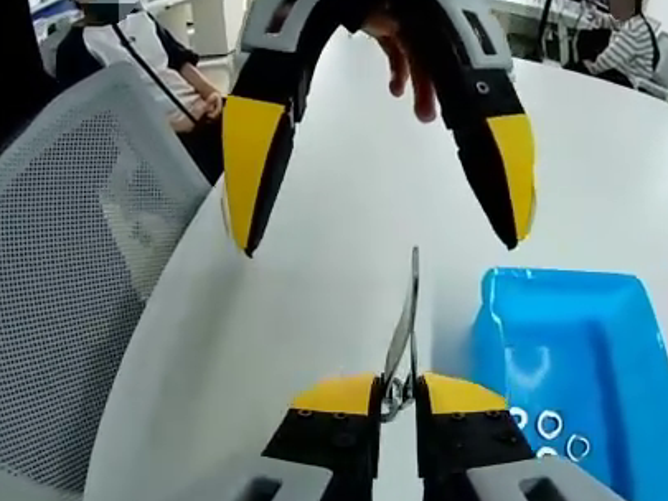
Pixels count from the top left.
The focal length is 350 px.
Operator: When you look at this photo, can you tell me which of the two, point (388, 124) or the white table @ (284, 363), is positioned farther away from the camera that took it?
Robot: point (388, 124)
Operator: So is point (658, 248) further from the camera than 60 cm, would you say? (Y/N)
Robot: N.
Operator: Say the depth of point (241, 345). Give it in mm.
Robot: 225
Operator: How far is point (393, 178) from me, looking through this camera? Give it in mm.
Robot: 331
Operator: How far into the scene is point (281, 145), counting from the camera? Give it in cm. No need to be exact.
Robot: 11
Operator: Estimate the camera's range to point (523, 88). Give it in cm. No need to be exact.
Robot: 49
